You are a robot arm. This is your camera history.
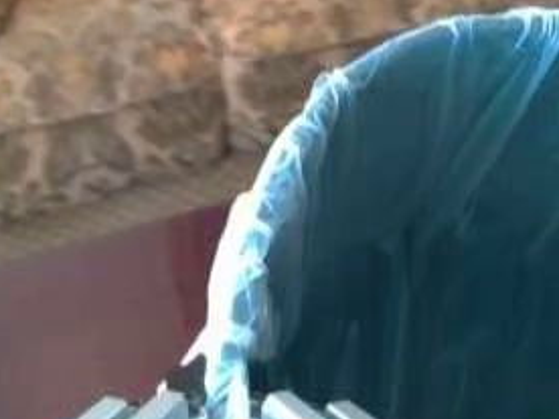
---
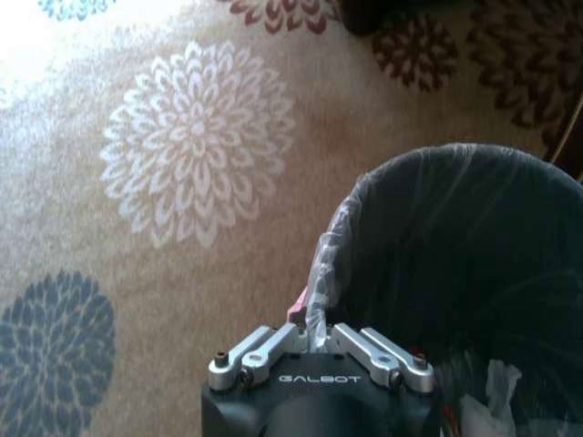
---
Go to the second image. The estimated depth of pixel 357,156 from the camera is 0.64 m.
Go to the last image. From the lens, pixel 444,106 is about 0.66 m away.
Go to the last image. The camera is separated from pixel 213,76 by 0.78 m.
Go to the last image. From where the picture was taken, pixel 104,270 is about 0.61 m away.
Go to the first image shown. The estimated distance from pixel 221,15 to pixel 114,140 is 0.29 m.
